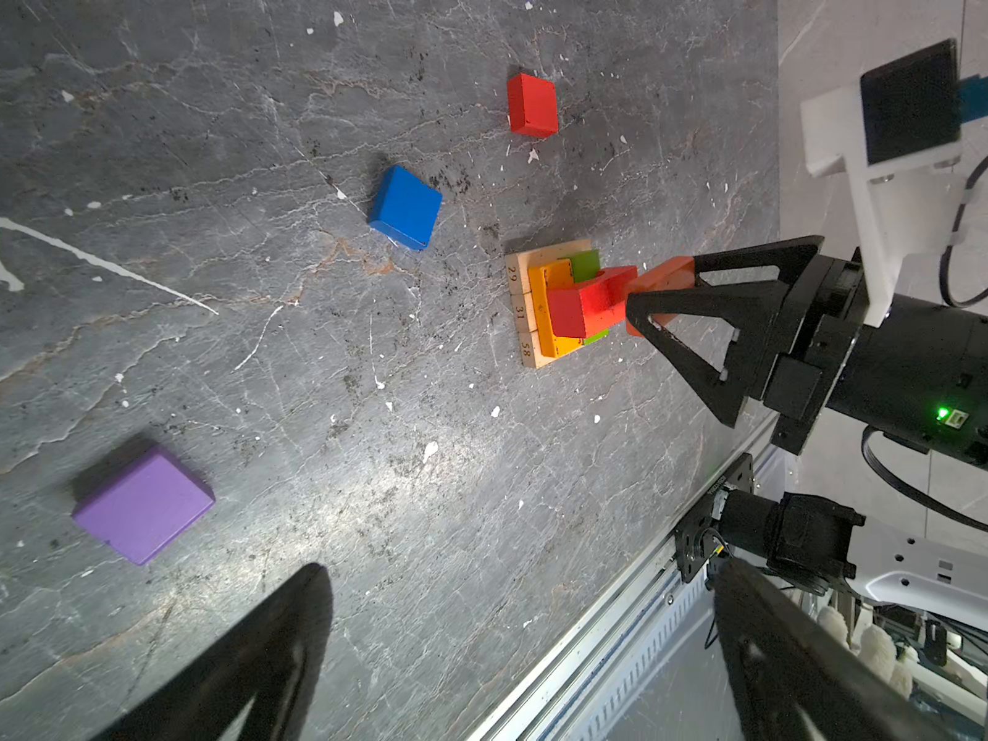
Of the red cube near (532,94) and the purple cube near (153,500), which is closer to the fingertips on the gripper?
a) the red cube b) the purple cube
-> b
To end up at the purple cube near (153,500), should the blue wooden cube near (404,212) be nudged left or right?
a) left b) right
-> a
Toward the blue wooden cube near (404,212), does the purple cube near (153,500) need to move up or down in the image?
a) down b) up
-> b
